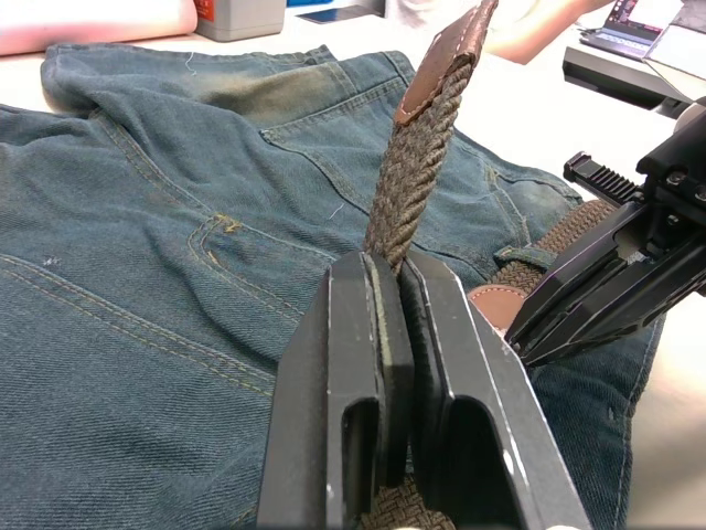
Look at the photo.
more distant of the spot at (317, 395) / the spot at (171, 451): the spot at (171, 451)
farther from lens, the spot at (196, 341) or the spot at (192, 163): the spot at (192, 163)
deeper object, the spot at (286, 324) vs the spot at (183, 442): the spot at (286, 324)
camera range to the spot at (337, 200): 28.7 cm
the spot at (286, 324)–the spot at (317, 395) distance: 13.9 cm
